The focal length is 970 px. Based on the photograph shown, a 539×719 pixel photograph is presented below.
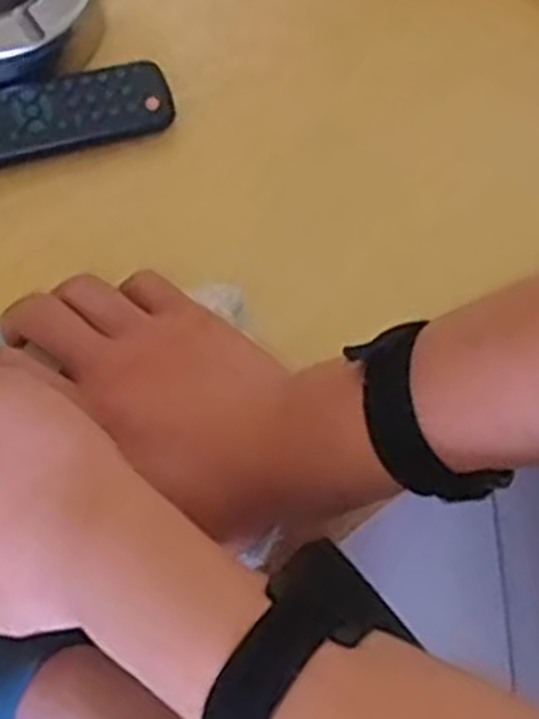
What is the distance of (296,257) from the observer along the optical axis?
1.776ft

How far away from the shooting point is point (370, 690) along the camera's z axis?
0.959 feet

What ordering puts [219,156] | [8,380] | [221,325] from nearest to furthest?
[8,380] → [221,325] → [219,156]

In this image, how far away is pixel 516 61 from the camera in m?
0.545

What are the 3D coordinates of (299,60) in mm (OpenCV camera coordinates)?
(17, -169, 538)

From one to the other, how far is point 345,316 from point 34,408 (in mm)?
216

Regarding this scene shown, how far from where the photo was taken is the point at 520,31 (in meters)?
0.550

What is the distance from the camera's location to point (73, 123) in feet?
1.636

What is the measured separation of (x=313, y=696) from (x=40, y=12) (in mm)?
370

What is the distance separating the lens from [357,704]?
0.952ft

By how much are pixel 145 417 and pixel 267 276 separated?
6.53 inches

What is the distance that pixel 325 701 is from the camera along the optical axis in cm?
29.4

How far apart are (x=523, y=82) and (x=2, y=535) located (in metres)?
0.374

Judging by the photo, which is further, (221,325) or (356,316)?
(356,316)

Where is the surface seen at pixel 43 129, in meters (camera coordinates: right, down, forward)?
(-0.116, -0.118, 0.497)

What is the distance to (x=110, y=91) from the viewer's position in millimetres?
505

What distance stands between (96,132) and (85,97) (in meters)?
0.021

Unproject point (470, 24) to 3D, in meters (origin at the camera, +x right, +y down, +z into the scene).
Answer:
(0.117, -0.195, 0.549)

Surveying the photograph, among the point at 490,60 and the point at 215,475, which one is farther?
the point at 490,60

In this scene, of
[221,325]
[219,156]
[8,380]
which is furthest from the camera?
[219,156]

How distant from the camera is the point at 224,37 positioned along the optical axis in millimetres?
545

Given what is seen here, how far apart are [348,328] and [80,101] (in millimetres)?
189

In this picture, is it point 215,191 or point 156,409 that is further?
point 215,191
